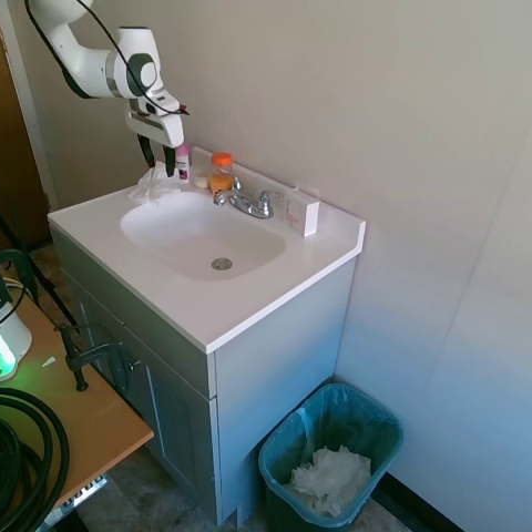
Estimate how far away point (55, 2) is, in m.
0.699
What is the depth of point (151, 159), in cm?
118.4
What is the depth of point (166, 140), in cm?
105.2
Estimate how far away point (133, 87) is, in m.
0.910
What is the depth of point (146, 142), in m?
1.152
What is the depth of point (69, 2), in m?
0.703
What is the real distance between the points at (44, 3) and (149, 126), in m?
0.389
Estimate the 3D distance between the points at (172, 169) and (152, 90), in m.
0.201
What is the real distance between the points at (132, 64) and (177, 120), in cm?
16.9
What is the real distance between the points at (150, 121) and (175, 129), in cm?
8.3
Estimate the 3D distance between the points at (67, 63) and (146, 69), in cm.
15.6
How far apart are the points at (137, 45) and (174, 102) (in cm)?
14.0
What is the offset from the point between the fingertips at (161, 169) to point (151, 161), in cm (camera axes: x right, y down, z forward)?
-3.0, -2.4, 1.3
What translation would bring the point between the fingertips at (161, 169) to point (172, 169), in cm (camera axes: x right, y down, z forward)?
3.8, 0.8, -3.7
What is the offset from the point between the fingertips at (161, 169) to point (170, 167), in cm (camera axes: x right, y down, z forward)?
3.4, 0.7, -4.5
